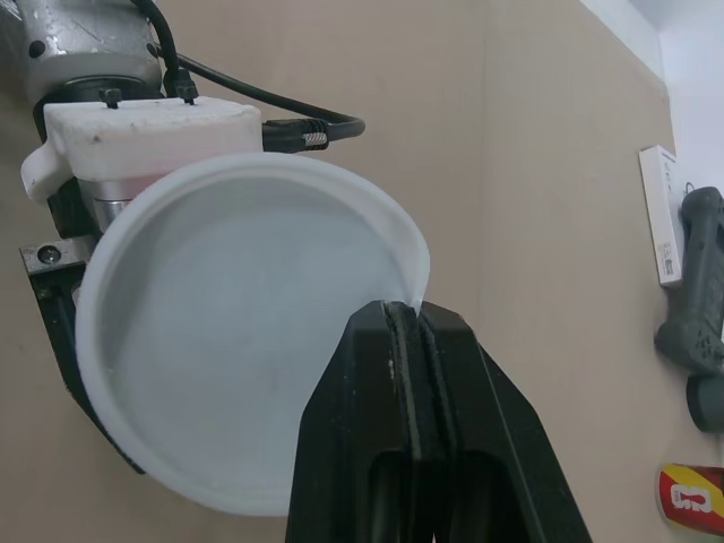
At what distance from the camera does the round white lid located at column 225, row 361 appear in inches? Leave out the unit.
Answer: 3.9
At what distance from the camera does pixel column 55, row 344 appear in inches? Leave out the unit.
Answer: 6.1
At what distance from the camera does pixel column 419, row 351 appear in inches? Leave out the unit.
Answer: 2.8
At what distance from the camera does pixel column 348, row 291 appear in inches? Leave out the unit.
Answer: 4.1
